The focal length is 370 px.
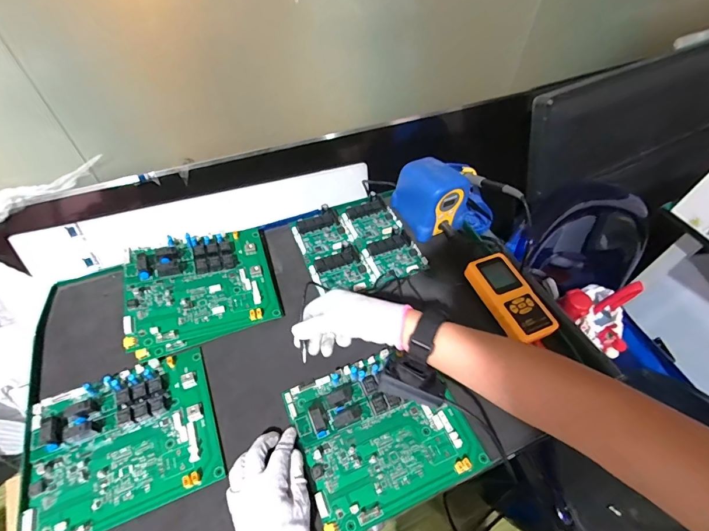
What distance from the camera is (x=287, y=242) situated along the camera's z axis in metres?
0.63

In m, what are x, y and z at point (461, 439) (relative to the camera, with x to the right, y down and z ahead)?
(0.127, 0.209, 0.450)

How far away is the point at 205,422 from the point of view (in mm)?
452

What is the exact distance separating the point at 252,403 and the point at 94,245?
63.7 centimetres

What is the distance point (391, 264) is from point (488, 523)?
0.88 metres

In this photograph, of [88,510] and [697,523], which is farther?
[88,510]

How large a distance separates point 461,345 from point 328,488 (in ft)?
0.73

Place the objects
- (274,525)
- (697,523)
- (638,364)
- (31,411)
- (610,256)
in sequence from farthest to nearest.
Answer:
(610,256), (638,364), (31,411), (274,525), (697,523)

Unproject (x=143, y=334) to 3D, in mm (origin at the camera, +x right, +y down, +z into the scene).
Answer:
(-279, 92, 486)

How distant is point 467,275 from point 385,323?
8.90 inches

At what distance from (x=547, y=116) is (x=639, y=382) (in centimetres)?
66.3

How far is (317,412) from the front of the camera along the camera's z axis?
443 millimetres

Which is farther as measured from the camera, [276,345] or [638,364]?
[638,364]

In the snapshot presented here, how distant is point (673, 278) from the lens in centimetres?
98.6

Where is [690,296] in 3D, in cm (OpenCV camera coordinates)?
(85.0, 8.0, 97.1)

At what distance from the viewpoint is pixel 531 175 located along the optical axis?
1046 mm

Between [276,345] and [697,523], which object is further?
[276,345]

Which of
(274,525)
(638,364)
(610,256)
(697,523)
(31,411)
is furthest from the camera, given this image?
(610,256)

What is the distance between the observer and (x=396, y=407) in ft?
1.54

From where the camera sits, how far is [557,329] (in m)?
0.54

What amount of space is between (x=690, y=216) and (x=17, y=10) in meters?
2.08

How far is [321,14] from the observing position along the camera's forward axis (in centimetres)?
165.3

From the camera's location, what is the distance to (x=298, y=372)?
494mm
